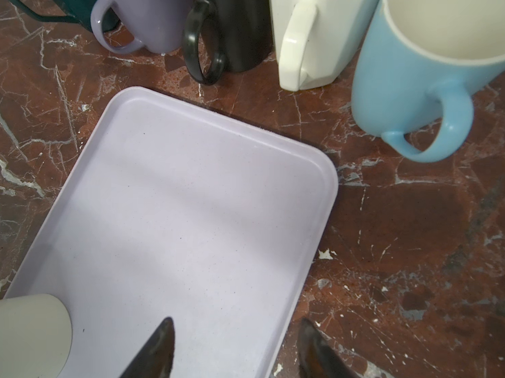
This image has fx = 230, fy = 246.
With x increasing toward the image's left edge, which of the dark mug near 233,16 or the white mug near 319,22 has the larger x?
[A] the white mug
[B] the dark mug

[B] the dark mug

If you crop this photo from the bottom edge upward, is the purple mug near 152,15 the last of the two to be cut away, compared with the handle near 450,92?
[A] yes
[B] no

[A] yes

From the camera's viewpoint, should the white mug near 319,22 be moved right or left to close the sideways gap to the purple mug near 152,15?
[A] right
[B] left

[B] left

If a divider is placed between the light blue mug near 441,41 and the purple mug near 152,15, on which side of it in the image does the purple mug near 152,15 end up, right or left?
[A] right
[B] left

[B] left

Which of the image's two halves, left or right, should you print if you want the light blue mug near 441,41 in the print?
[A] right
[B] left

[A] right

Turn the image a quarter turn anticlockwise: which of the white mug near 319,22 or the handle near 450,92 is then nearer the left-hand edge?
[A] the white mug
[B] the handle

[A] the white mug

